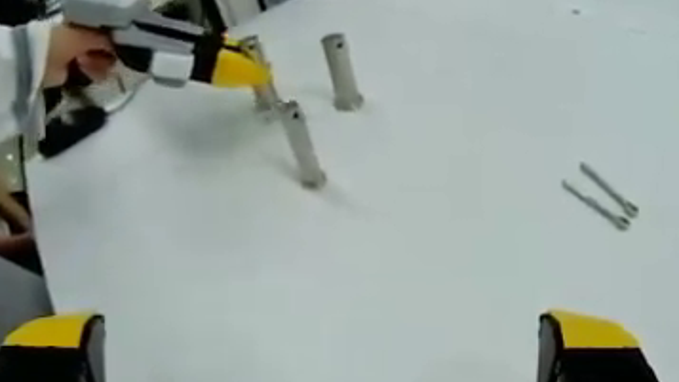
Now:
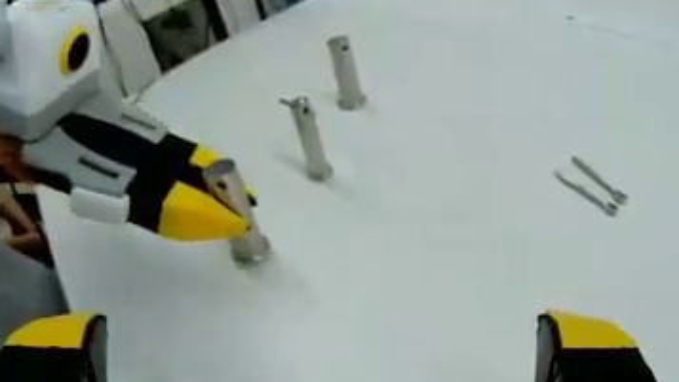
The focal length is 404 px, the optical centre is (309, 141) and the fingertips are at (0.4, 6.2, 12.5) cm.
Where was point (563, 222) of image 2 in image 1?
[570, 234]
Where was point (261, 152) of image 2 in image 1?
[254, 155]
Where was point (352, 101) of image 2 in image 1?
[348, 102]
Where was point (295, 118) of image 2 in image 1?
[285, 124]
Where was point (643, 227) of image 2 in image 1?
[653, 236]
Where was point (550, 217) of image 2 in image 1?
[556, 230]
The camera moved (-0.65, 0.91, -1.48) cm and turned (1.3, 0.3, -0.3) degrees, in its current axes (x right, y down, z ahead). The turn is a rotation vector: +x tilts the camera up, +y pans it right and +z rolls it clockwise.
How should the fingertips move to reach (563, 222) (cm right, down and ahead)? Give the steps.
In image 1: (570, 234)
Lens distortion: too large to triangulate
Depth by eye ≈ 20.0 cm
Right of the camera ≈ 15.0 cm
Down from the camera ≈ 4.8 cm
From the fingertips = (right, down, depth) - fingertips = (15.0, 4.8, 20.0) - (0.4, 6.2, 12.5) = (14.6, -1.4, 7.5) cm
Would closing now pinch that exact spot? no
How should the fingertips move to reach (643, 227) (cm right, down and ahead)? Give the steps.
In image 1: (653, 236)
Lens distortion: too large to triangulate
Depth by eye ≈ 17.4 cm
Right of the camera ≈ 19.8 cm
Down from the camera ≈ 5.1 cm
From the fingertips = (right, down, depth) - fingertips = (19.8, 5.1, 17.4) - (0.4, 6.2, 12.5) = (19.4, -1.1, 4.9) cm
Would closing now pinch that exact spot? no
